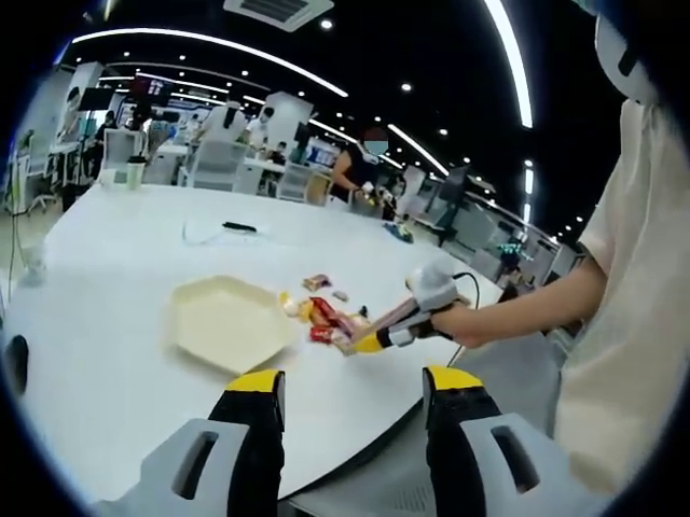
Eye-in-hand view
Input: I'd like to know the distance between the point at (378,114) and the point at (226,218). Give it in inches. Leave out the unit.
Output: 206.5
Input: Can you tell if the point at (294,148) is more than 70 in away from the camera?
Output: yes
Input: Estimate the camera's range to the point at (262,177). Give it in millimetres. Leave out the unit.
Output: 2919
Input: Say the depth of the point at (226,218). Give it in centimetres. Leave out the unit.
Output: 71.7
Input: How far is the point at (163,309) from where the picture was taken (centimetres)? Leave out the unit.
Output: 28.2
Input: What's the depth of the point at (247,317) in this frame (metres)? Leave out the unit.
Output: 0.363
